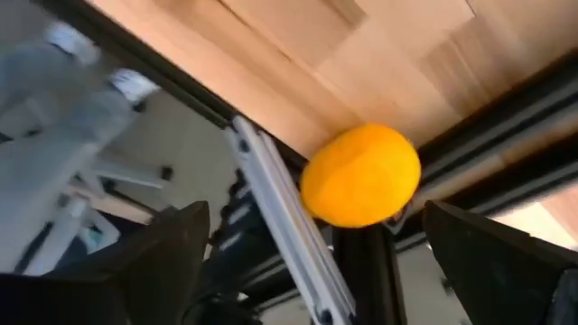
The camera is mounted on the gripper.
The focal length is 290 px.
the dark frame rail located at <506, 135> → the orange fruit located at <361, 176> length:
89mm
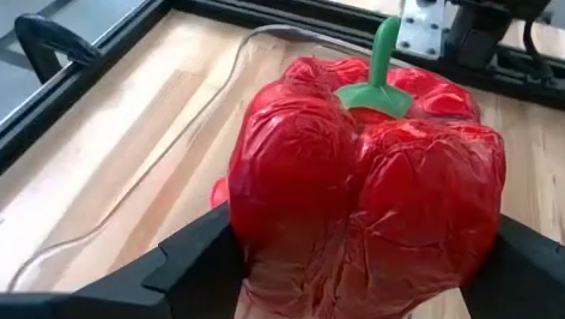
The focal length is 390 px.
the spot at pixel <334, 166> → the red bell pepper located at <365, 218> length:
12mm
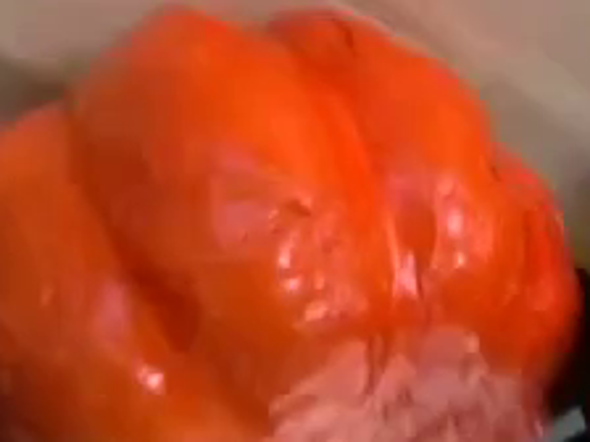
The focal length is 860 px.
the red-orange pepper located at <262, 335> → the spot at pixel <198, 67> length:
27mm
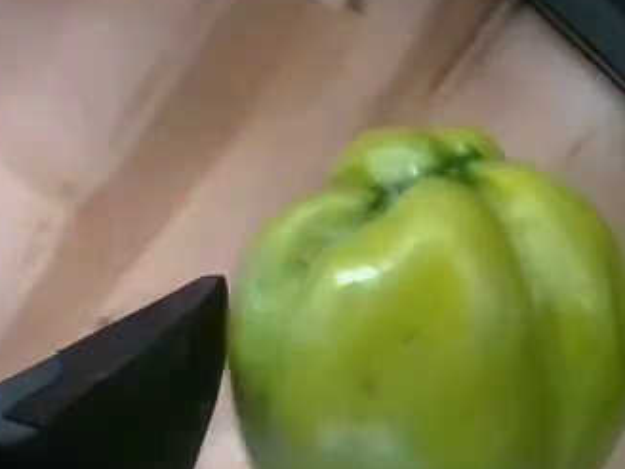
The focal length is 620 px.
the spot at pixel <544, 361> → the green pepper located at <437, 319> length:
18mm
